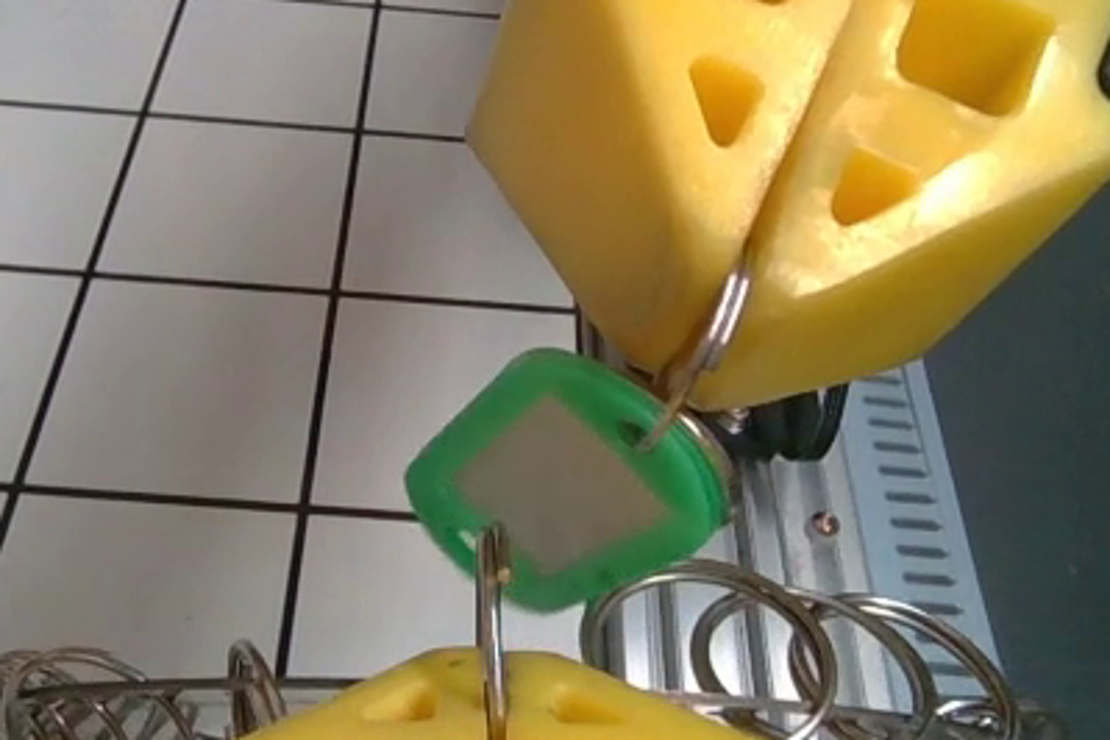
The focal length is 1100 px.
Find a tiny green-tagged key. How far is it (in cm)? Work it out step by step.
Position in the image: (546, 457)
Edge pixels: (477, 395), (650, 568)
Span in pixels = sqrt((650 - 477)^2 + (568 - 395)^2) = 245 px
Actual span ≈ 2.0 cm
Depth = focal length * actual span / span in pixels = 1100 * 2.0 / 245 = 9.0 cm
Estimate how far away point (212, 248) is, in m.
0.46
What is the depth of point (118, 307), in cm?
43.4
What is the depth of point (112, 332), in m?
0.43
